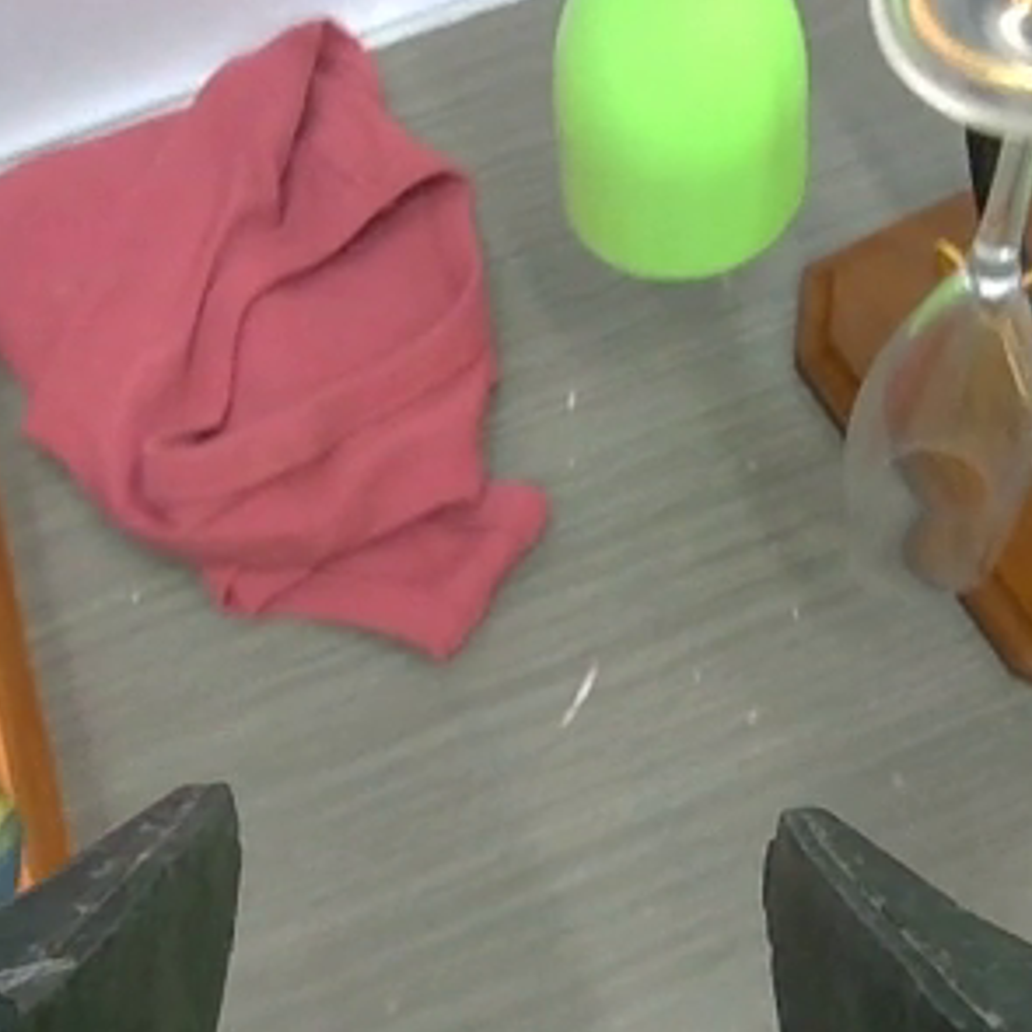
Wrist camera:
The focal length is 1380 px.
Prompt: If the red cloth at x=225, y=288 were pushed a little toward the left edge of the frame, would it get farther from the centre? Return JSON.
Response: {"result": "yes"}

Prompt: To look directly at the red cloth at x=225, y=288, should a person sharing the camera's viewpoint turn right or left? Return JSON.
Response: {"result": "left"}

